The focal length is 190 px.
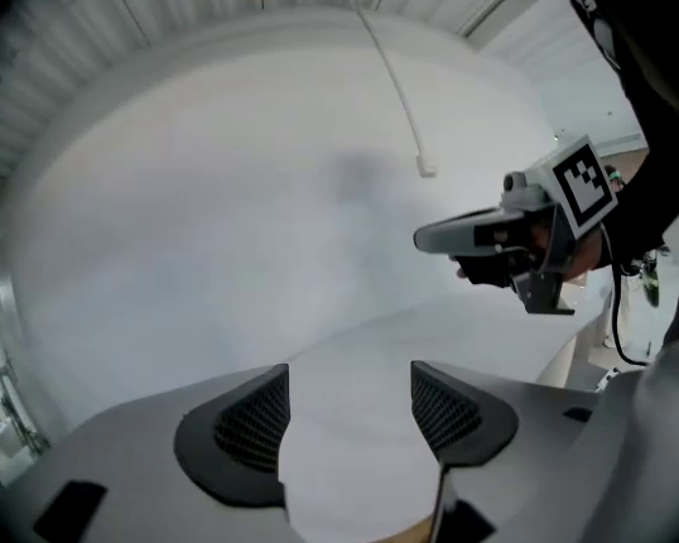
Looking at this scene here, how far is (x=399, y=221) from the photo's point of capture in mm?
710

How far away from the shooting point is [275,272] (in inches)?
26.18

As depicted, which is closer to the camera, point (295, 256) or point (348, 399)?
point (348, 399)

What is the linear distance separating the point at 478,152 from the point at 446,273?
0.667 m

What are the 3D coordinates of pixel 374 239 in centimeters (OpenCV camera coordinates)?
(13.0, -12.2, 70.2)

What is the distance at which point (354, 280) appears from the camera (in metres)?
0.708

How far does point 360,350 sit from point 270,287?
14.86 inches

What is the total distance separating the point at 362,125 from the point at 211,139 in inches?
23.12

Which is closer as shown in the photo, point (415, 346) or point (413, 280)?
point (415, 346)

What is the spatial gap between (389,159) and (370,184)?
14.1 centimetres

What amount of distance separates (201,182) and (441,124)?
1048 millimetres

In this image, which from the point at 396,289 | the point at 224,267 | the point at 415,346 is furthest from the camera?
the point at 396,289

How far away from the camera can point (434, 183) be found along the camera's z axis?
71.6 centimetres

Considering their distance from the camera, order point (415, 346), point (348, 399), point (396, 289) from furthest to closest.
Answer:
point (396, 289) → point (415, 346) → point (348, 399)

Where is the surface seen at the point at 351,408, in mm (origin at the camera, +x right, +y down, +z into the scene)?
(22, 295, 358)

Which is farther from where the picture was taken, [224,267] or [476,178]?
[476,178]

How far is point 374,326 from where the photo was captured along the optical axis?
727 millimetres

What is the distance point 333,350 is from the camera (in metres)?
0.633

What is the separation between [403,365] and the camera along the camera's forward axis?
44.6 centimetres

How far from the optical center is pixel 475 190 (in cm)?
75.1

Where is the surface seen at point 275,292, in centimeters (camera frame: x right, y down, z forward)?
(-22.9, 7.5, 67.2)

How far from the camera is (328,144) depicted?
2.093ft

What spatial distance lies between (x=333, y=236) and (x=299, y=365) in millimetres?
460
